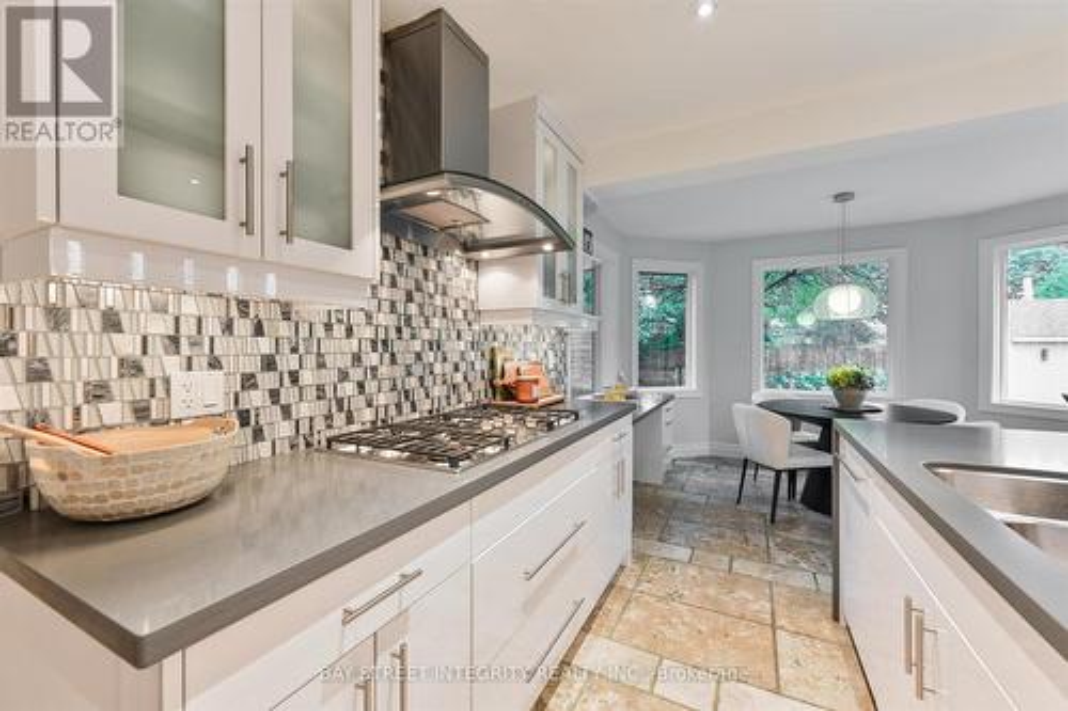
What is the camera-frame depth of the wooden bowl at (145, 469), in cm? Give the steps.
Edges: (32, 482), (235, 457)
Actual span across the line of sight ≈ 33.3 cm
Apparent span = √((235 - 32)² + (482 - 457)²) = 205 px
Focal length ≈ 460 px
Depth = focal length · actual span / apparent span = 460 · 33.3 / 205 = 74.7 cm
